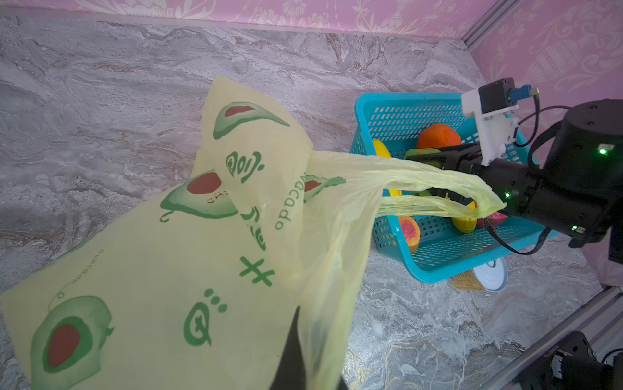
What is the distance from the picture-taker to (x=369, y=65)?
0.521 meters

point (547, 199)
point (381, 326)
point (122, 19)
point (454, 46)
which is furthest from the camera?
point (454, 46)

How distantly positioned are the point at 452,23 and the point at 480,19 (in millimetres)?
98

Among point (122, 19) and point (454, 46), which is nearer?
point (122, 19)

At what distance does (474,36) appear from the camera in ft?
2.232

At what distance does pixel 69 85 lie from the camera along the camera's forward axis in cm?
32.1

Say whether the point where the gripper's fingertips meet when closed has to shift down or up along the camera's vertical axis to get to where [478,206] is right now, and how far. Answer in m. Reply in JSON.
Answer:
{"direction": "up", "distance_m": 0.037}

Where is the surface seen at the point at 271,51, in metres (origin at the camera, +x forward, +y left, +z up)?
(0.448, 0.078, 0.267)

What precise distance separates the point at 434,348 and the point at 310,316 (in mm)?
387

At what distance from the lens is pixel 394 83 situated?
1.726 ft

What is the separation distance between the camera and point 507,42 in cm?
63.5

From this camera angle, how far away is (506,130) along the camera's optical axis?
276 millimetres

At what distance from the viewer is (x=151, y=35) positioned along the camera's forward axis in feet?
1.257

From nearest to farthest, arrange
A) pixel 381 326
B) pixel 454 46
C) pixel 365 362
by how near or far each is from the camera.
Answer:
1. pixel 365 362
2. pixel 381 326
3. pixel 454 46

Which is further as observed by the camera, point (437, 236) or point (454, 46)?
point (454, 46)

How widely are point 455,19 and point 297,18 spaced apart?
1.562 ft

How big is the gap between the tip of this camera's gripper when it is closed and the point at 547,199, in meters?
0.294

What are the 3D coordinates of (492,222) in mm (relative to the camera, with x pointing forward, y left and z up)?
(409, -344, -54)

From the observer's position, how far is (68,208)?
0.902 ft

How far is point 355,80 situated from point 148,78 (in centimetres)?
39.4

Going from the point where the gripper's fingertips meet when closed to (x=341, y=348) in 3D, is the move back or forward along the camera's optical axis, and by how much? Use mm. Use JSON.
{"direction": "back", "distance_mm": 24}

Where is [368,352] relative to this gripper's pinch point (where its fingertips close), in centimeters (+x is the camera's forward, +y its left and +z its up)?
(22.7, -8.8, -17.0)

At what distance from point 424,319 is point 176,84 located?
554mm

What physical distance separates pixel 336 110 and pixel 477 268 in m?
0.353

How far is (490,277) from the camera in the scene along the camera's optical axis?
0.351 m

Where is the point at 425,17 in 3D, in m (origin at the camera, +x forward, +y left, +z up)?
(0.594, -0.317, 0.441)

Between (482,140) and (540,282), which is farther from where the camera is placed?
(540,282)
